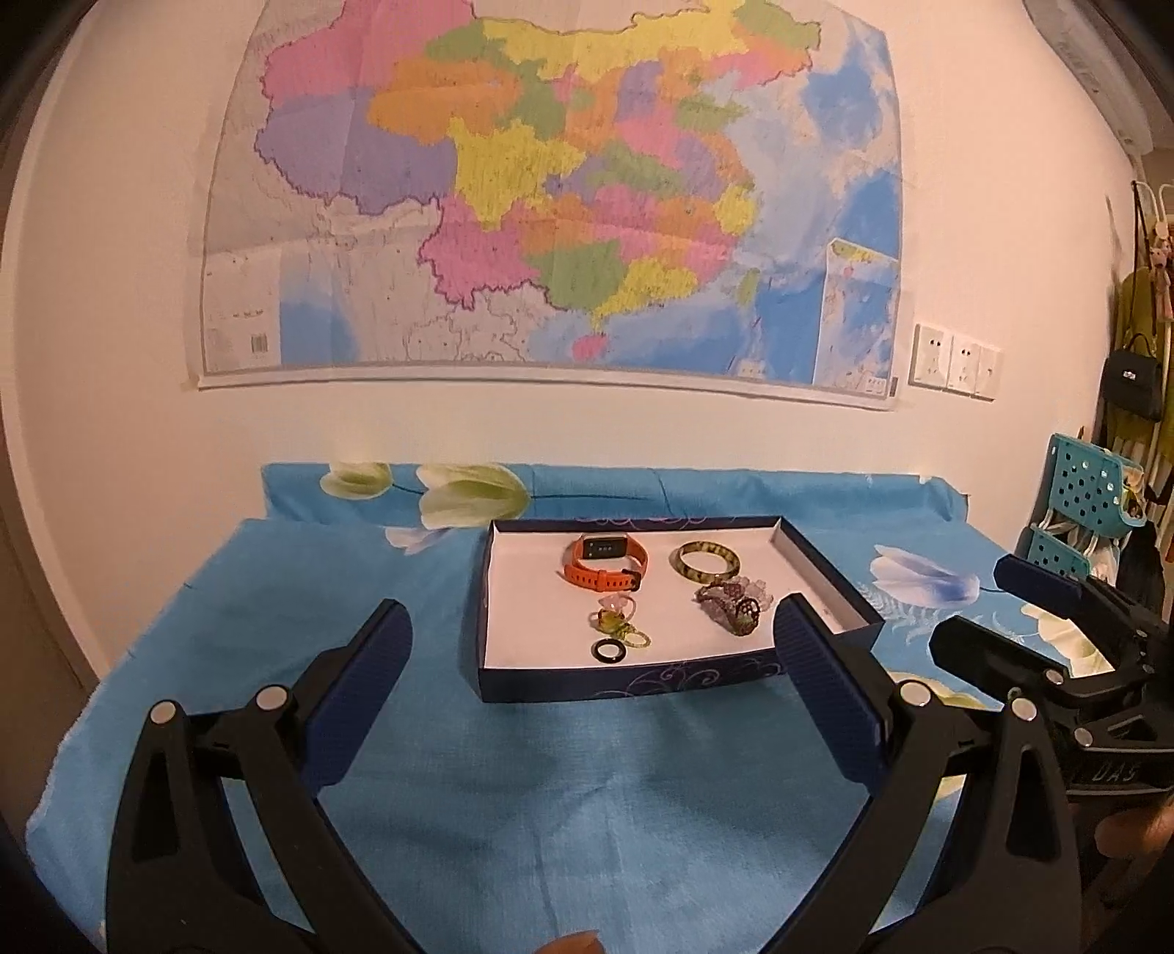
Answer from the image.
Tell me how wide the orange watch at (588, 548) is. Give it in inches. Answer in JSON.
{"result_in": 2.9}
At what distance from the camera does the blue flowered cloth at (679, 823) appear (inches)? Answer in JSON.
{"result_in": 6.9}
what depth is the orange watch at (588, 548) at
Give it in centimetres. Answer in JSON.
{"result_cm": 39.8}
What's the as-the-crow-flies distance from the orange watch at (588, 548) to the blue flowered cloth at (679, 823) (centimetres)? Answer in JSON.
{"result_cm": 25.3}
